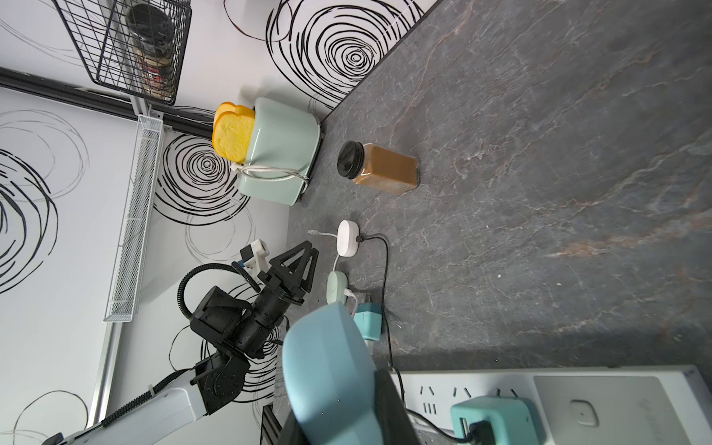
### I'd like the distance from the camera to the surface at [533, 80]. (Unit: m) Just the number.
0.315

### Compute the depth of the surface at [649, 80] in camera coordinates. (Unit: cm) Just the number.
23.9

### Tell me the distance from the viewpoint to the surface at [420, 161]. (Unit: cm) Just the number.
40.4

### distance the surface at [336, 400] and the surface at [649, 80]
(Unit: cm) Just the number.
34.6

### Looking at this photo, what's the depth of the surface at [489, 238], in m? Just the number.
0.292

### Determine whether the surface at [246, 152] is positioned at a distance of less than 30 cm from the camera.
no

